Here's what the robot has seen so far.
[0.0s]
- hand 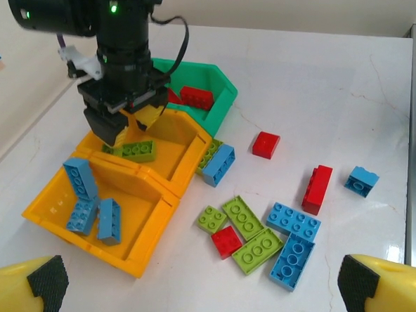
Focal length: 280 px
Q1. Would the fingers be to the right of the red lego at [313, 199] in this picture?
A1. Nope.

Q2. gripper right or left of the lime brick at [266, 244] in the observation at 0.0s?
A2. Left.

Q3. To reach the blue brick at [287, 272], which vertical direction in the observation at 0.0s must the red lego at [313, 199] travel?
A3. Down.

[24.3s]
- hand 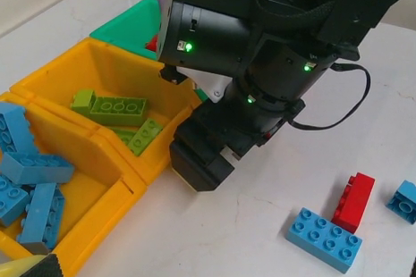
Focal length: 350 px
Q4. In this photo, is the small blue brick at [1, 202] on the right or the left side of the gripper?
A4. Left.

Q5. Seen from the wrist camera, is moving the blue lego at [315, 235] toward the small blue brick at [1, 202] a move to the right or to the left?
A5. Left.

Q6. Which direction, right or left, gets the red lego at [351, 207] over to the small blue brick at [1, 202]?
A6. Left.

